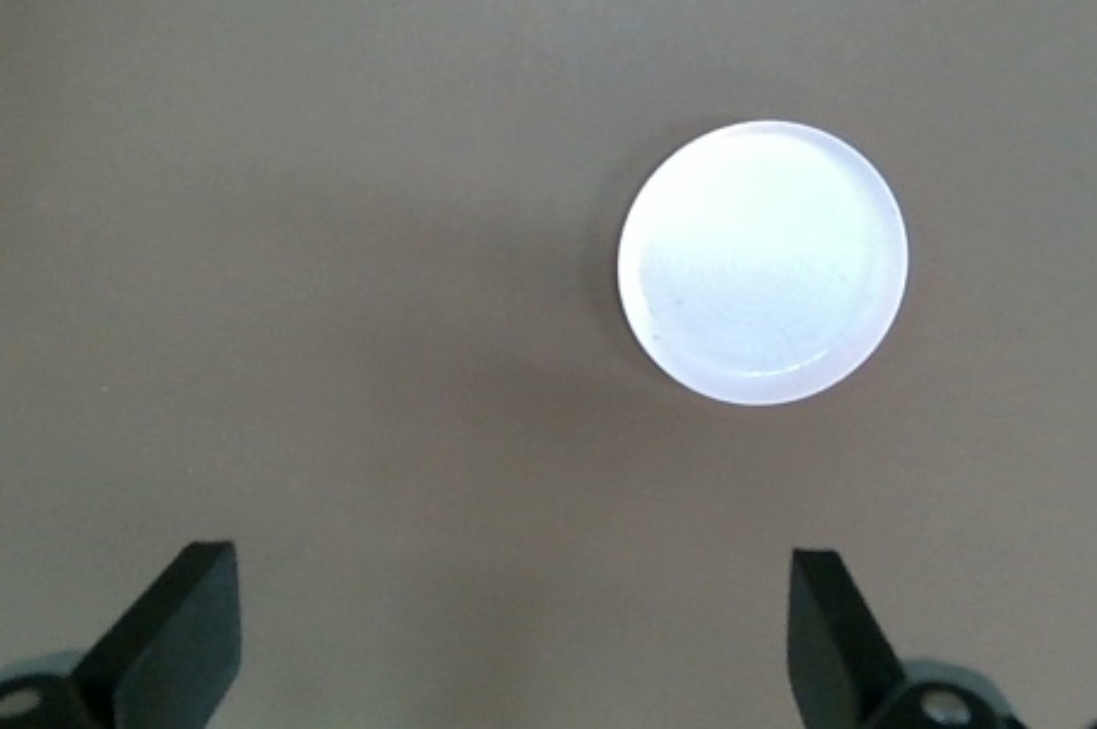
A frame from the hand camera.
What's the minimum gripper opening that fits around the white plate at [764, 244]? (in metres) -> 0.182
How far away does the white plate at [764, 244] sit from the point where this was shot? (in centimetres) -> 60.6
